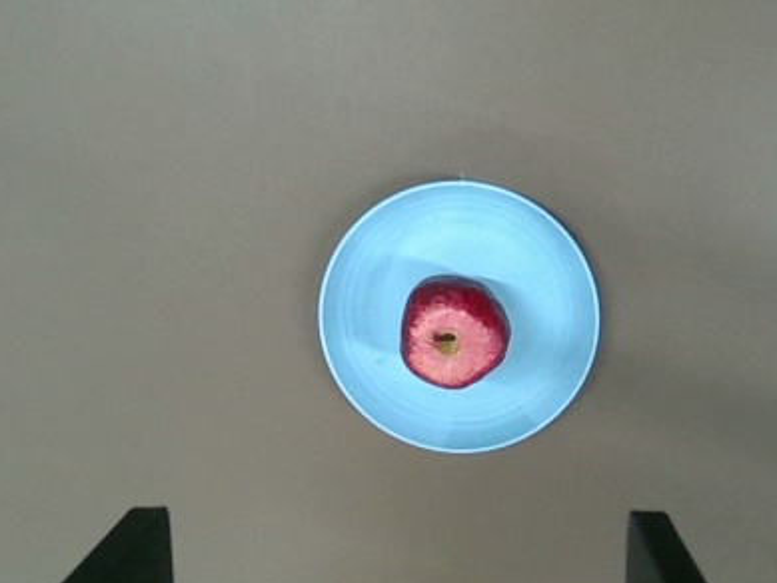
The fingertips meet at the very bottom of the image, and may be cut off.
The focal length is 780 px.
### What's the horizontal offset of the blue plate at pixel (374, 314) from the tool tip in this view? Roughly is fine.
Left by 44 millimetres

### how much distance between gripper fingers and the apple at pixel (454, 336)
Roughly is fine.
331 millimetres

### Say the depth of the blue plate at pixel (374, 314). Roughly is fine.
571 millimetres

